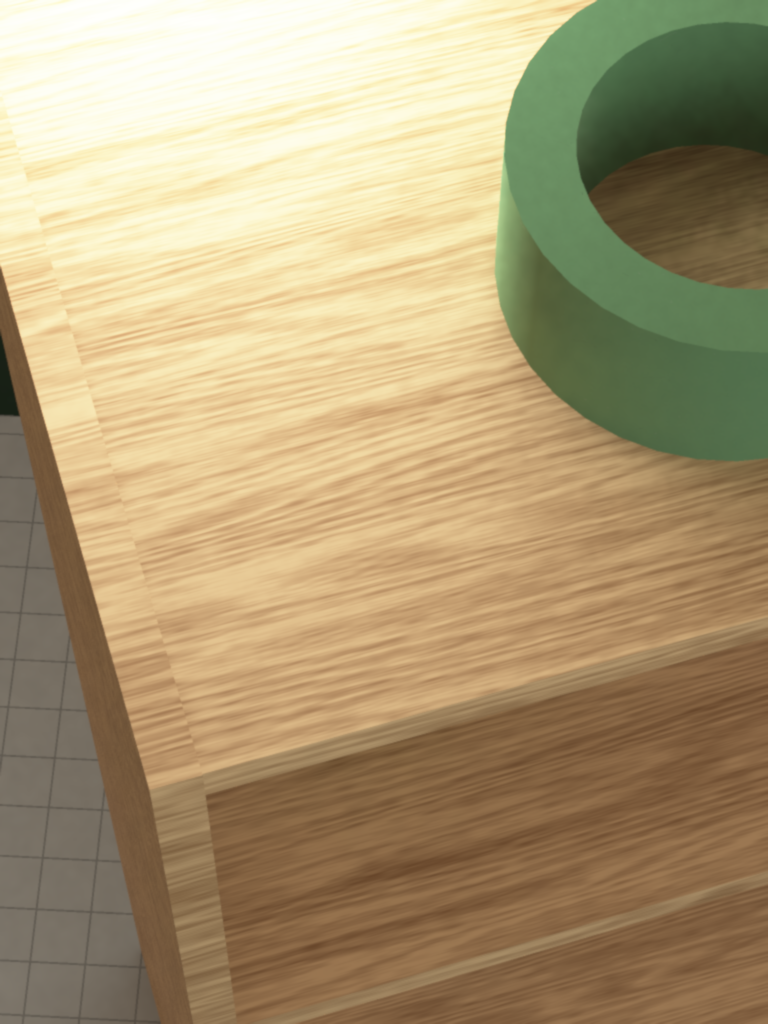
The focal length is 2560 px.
What depth does the camera see the surface at (x=32, y=421) at? Measure in centimetres. Return JSON. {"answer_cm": 71.8}
does the surface at (x=362, y=18) sit further than 30 centimetres away from the lens
Return JSON. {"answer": true}
Does the surface at (x=18, y=389) fall at a range of less than 160 centimetres from the camera? Return JSON. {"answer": true}
What is the depth value of the surface at (x=416, y=419)? Measure in centimetres. Return JSON. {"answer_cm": 61.1}
Does the surface at (x=414, y=641) fall at a range of less than 30 centimetres from the camera? Return JSON. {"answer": false}
What's the range from the camera to the surface at (x=712, y=937)? Measure in centimetres. Return JSON. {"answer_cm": 93.3}
The surface at (x=430, y=736) from the surface at (x=416, y=419), distance? Measure in centimetres. Return JSON. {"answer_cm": 18.3}
Does the gap between the lens and the surface at (x=430, y=736) exceed 33 centimetres? Return JSON. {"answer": true}
